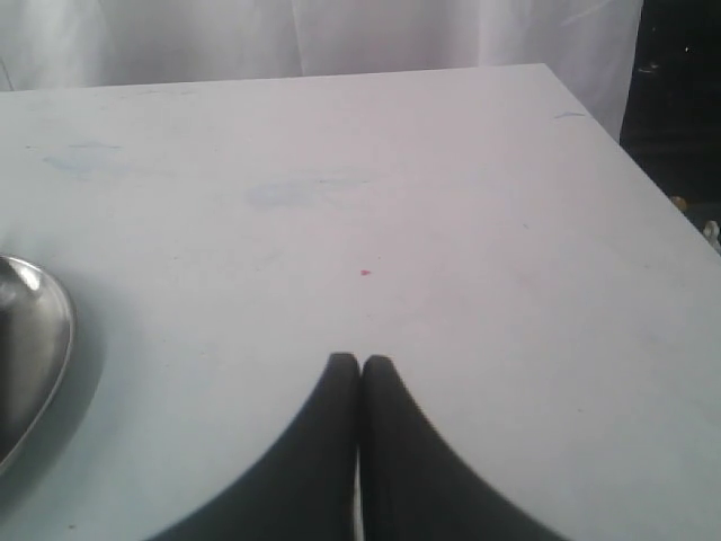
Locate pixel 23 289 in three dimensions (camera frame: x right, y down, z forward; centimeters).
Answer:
(-22.7, 2.9, 37.8)

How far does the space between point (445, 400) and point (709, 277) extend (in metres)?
0.199

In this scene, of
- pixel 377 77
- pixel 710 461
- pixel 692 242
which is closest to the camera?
pixel 710 461

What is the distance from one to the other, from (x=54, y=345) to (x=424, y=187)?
0.961 feet

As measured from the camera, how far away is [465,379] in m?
0.311

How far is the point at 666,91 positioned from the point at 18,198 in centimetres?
182.3

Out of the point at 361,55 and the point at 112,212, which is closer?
the point at 112,212

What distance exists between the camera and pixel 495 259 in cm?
38.9

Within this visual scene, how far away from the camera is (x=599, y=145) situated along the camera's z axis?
19.71 inches

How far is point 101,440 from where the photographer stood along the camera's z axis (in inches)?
11.69

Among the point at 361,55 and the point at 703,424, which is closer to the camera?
the point at 703,424

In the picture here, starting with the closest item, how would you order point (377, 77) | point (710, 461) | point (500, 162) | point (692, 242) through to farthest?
point (710, 461) → point (692, 242) → point (500, 162) → point (377, 77)

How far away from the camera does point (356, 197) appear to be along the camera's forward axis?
0.462 m

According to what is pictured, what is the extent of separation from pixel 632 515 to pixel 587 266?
6.70 inches

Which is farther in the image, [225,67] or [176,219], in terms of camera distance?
[225,67]

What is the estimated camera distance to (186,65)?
2.449 feet

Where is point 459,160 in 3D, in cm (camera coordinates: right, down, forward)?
(8.9, -7.7, 49.8)

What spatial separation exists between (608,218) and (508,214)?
0.236ft

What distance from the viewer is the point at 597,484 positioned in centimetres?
26.0

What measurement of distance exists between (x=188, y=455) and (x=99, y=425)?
57 mm

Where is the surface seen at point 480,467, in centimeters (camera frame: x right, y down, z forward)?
(5.8, 10.7, 27.0)

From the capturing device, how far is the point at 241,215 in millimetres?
453

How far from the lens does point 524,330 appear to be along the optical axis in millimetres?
336
